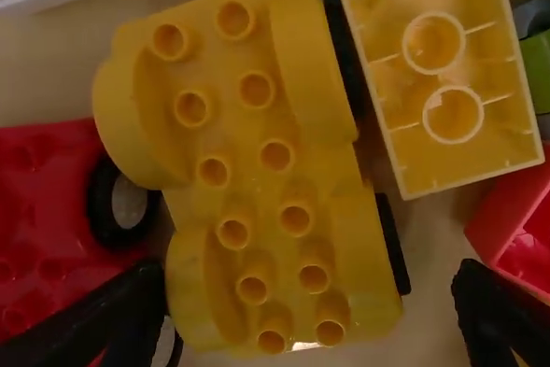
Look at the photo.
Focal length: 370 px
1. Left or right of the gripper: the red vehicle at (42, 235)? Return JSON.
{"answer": "left"}
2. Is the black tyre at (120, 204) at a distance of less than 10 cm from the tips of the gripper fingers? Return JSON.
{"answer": true}
